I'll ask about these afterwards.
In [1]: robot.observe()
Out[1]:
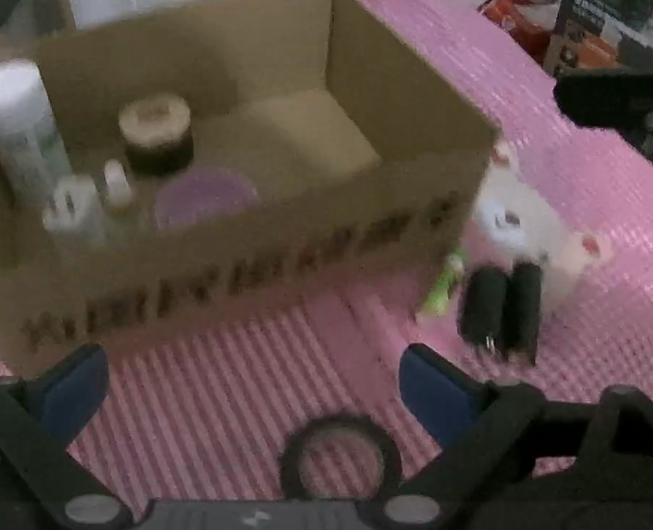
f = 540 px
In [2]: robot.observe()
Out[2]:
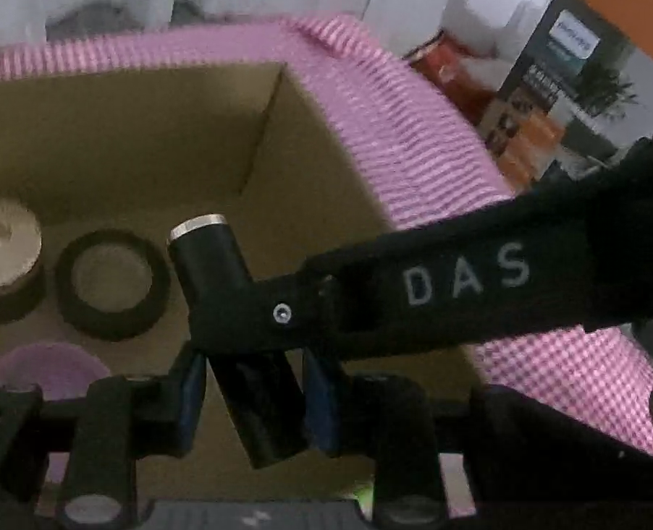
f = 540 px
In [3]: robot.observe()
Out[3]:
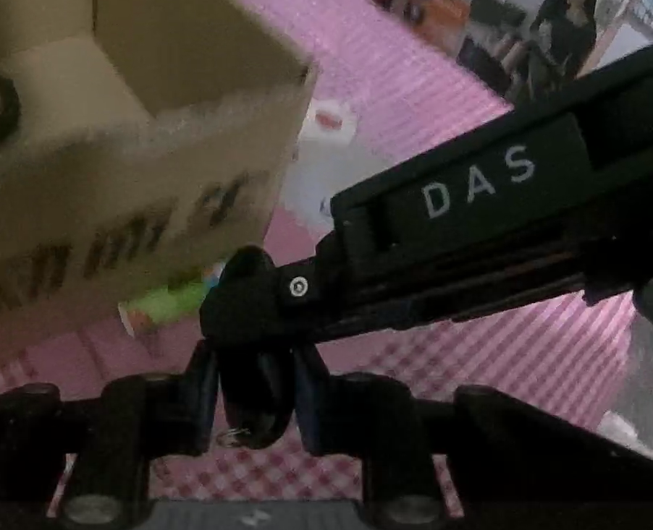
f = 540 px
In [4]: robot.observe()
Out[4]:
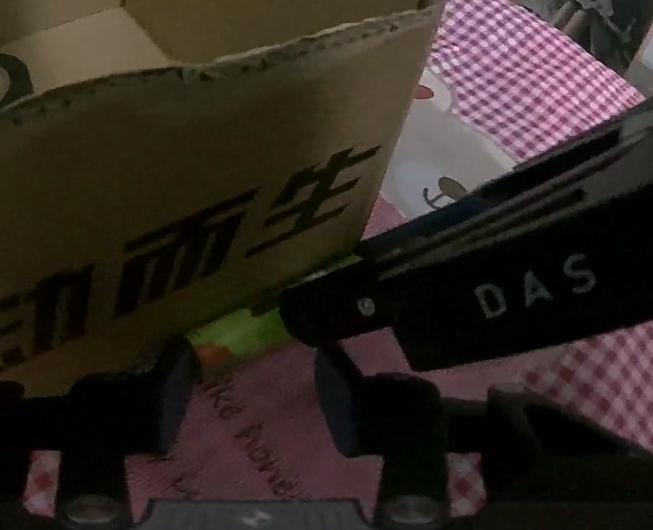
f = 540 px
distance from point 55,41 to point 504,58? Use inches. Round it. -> 10
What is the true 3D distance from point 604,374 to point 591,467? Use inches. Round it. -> 5
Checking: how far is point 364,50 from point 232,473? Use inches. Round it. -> 5
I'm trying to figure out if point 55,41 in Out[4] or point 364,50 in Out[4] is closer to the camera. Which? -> point 364,50 in Out[4]
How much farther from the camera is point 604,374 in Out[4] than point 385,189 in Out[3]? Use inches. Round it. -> 4
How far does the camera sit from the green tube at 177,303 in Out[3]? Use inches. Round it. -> 9
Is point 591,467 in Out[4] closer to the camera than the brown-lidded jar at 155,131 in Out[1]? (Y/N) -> Y.
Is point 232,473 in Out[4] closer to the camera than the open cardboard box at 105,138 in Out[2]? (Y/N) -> Y.
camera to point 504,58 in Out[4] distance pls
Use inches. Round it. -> 12
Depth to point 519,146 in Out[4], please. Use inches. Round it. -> 10
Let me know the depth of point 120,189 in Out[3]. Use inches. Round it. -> 7
